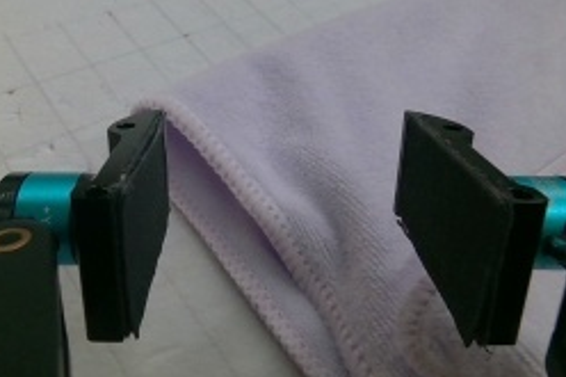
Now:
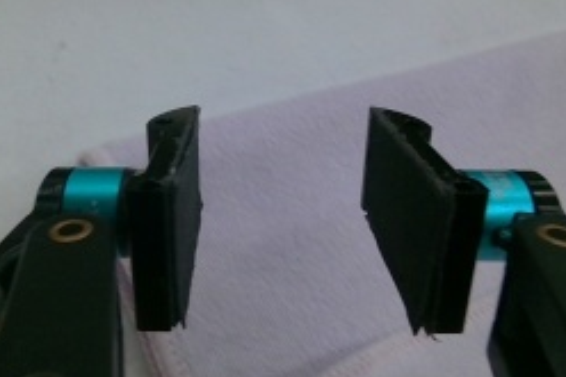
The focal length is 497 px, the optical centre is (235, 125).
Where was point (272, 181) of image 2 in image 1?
out of view
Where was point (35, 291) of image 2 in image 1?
on the gripper
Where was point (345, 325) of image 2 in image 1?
out of view
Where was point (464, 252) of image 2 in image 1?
on the gripper
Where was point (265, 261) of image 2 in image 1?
out of view
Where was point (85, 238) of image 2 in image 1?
on the gripper
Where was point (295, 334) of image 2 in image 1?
out of view
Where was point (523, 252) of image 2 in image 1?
on the gripper
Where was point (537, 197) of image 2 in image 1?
on the gripper
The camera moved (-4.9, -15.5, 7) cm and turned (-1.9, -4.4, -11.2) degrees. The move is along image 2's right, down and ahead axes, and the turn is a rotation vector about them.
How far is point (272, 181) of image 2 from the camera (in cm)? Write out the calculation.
Match in image 1: out of view, so can't triangulate
Depth ≈ 17.9 cm
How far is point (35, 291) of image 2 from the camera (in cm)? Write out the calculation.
Match in image 1: it moves with the camera, so can't triangulate
Depth ≈ 5.8 cm
